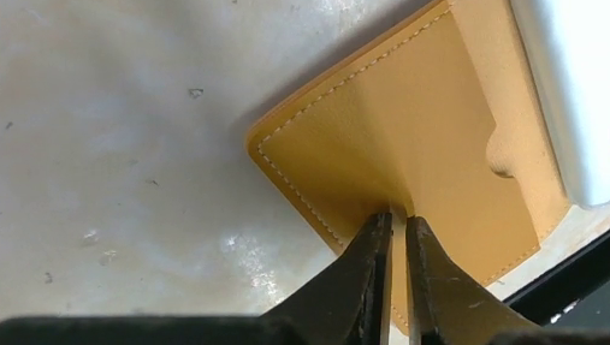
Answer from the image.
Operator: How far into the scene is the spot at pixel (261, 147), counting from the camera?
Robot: 12.4 cm
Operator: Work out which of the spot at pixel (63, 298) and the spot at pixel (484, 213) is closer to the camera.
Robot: The spot at pixel (63, 298)
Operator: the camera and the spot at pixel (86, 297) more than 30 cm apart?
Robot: No
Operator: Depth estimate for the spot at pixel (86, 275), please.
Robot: 12.8 cm
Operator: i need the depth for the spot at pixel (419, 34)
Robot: 12.4 cm
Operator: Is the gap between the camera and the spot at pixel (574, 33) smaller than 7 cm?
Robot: No
